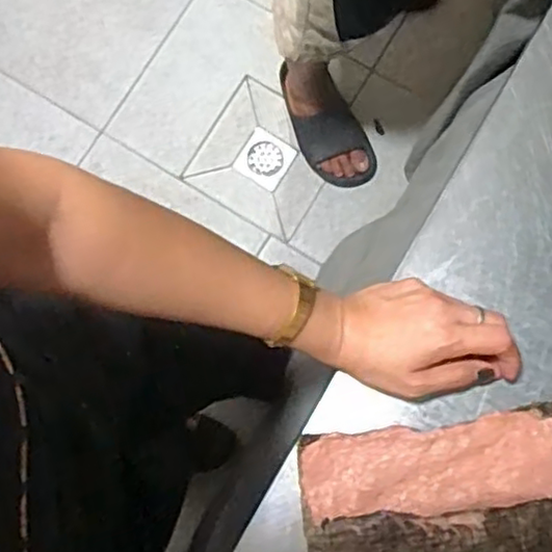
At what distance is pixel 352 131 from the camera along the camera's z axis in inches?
51.52

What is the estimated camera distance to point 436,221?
515 millimetres

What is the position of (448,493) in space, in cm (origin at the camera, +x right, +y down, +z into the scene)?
(12.1, 14.8, 48.7)

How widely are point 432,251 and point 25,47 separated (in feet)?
3.861

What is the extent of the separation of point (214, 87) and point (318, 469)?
3.483 feet

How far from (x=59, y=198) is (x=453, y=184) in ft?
0.994

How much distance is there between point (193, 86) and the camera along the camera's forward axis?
1.398 metres

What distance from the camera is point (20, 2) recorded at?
142.6 cm

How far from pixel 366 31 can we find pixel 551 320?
0.573 meters

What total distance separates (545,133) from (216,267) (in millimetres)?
287

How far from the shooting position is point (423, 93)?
1368 millimetres

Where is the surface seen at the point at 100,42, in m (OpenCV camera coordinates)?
(-0.361, -0.491, 1.407)

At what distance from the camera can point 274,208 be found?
1.385 metres

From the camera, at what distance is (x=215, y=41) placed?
141.3 centimetres

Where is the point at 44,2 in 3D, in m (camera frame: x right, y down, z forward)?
(-0.484, -0.581, 1.423)

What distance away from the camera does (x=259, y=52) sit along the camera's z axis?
4.604 feet

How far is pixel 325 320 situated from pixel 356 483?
0.388 feet

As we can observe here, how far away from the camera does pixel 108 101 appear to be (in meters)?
1.377
